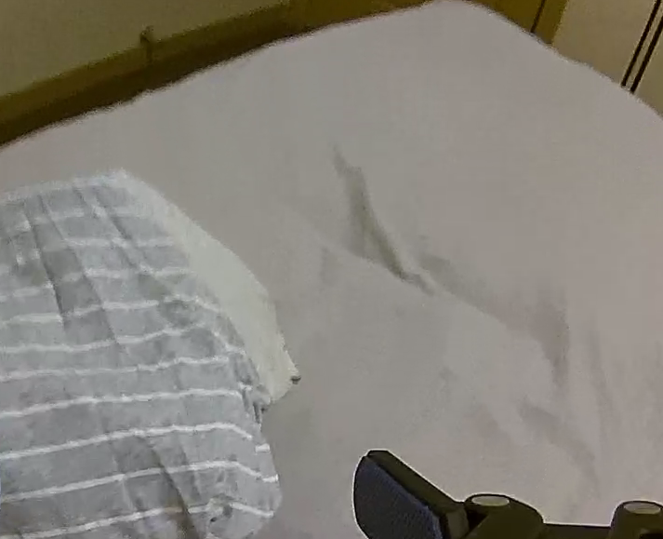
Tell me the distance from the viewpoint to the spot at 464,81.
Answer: 92.2 cm
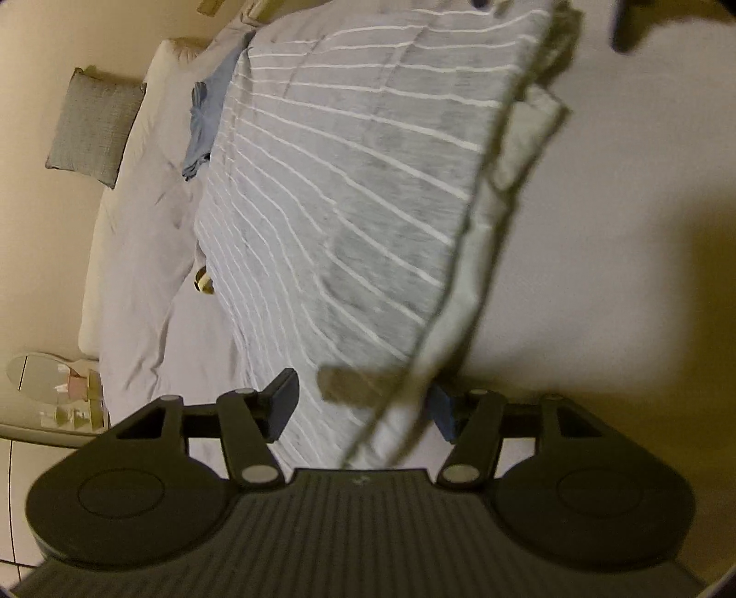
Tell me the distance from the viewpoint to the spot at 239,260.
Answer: 31.9 cm
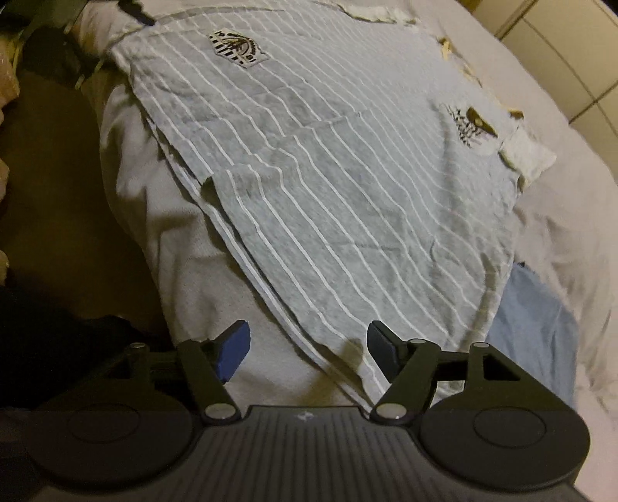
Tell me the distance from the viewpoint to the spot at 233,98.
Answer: 20.0 cm
